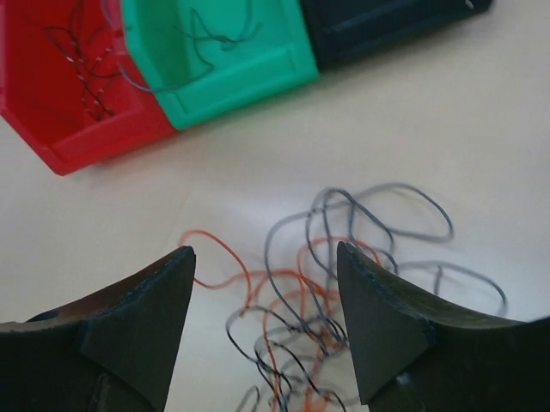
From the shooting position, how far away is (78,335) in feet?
0.210

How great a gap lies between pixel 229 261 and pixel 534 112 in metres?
0.236

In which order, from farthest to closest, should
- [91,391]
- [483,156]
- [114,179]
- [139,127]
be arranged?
[114,179], [139,127], [483,156], [91,391]

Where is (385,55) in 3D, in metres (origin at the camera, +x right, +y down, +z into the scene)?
(0.084, -0.119, 0.261)

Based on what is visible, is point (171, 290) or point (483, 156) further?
point (483, 156)

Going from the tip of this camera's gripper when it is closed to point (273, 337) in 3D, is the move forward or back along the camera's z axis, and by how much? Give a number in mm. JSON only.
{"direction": "forward", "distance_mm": 93}

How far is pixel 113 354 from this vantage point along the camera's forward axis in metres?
0.077

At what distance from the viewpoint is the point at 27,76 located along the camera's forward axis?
0.282 meters

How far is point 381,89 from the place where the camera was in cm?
25.6

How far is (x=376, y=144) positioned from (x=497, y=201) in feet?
0.285

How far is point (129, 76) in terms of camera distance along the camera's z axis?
0.247m

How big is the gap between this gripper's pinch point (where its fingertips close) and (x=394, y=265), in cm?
11.8

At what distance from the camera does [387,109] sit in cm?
25.2

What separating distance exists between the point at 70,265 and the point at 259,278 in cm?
18.5

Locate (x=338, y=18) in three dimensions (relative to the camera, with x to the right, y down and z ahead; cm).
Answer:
(4.6, -14.3, 25.2)

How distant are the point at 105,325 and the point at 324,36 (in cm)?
21.9

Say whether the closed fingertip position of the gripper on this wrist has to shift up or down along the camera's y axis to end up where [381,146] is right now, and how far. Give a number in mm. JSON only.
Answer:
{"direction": "up", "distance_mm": 65}

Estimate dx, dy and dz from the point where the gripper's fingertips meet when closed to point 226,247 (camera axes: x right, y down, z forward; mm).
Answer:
(-34, 12, 119)

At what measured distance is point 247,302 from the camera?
0.253 m

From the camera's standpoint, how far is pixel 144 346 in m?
0.094

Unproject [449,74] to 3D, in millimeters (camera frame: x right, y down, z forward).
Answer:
(125, -97, 243)

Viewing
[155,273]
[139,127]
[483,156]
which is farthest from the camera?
[139,127]

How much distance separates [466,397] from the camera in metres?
0.055

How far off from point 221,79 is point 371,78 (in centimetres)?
11.5

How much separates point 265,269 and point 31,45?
0.936 feet

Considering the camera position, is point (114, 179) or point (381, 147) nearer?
point (381, 147)

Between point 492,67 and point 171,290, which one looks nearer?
point 171,290
